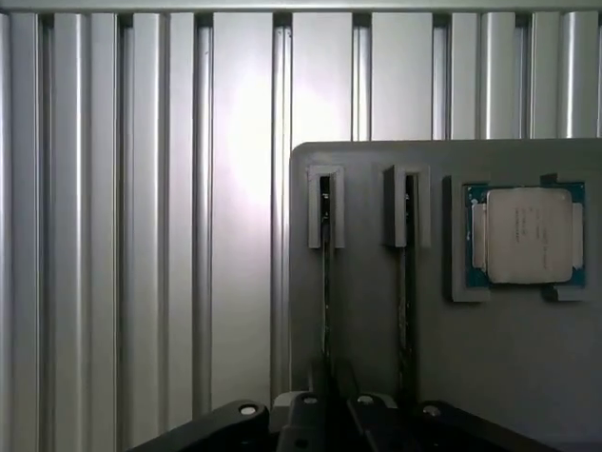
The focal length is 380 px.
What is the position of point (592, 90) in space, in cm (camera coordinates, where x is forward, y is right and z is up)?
(18.5, 14.4, 6.7)

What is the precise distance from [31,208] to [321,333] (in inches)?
6.28

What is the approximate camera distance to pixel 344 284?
17.6 cm

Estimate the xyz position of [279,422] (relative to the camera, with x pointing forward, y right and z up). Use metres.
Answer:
(0.102, -0.006, -0.054)

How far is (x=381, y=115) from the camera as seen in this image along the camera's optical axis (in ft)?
0.610

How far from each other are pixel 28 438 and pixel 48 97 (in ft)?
0.573

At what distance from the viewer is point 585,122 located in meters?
0.184

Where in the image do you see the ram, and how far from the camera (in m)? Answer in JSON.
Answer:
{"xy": [327, 283], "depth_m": 0.172}

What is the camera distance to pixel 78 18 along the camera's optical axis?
7.45 inches

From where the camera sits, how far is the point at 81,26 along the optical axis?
0.189 metres

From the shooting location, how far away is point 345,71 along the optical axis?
0.615 ft

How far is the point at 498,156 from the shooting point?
0.575 ft

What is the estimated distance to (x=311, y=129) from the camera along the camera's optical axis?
187mm

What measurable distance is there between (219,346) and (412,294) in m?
0.098

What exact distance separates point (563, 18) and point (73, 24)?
247 millimetres
